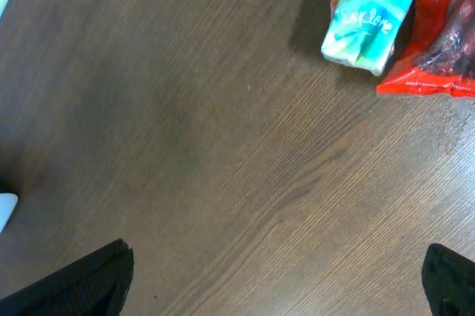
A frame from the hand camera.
To grab the red pkt from the side while staying clear of the packet near (370, 4), approach from its right or left side, camera's view?
right

If this photo were flipped left to right, which half would the red pkt appear in, right or left?
left

Sweeping your eyes across from the right edge, would the packet near (370, 4) be seen after or before the midpoint?
before

